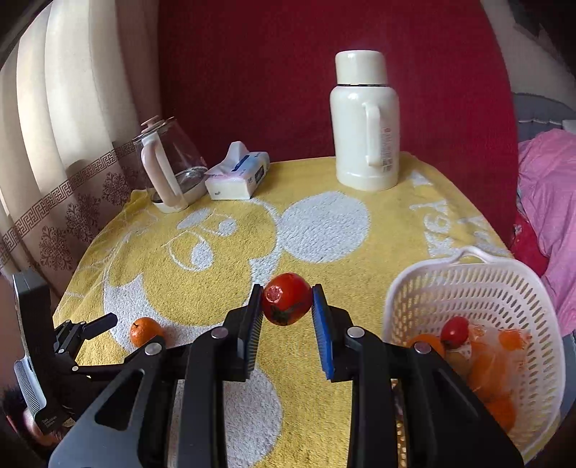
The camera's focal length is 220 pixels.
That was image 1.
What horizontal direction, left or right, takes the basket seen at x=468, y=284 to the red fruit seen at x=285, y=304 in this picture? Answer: left
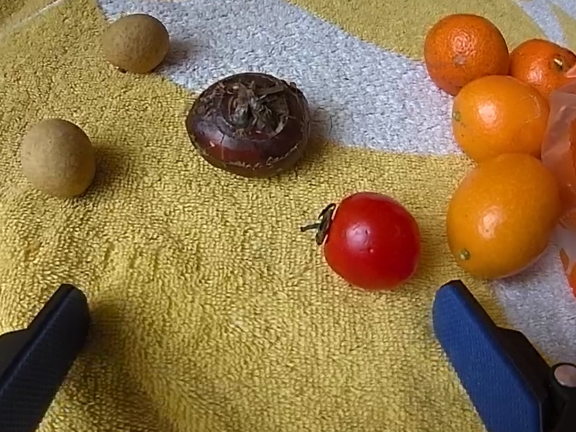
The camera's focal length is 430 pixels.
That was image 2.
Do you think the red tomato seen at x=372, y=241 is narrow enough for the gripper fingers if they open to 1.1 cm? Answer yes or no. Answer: No
